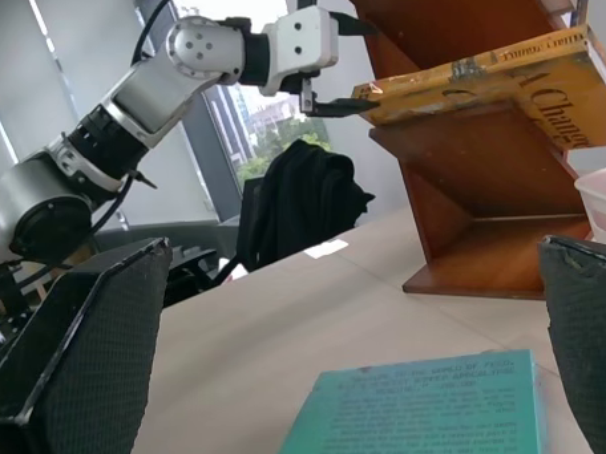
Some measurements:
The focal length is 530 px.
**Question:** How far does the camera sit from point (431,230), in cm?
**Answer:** approx. 58 centimeters

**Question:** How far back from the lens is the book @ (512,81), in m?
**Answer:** approx. 0.39 meters

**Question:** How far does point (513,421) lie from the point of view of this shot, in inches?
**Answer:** approx. 11 inches

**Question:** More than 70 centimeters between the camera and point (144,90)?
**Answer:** no

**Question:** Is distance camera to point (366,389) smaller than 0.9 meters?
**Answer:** yes

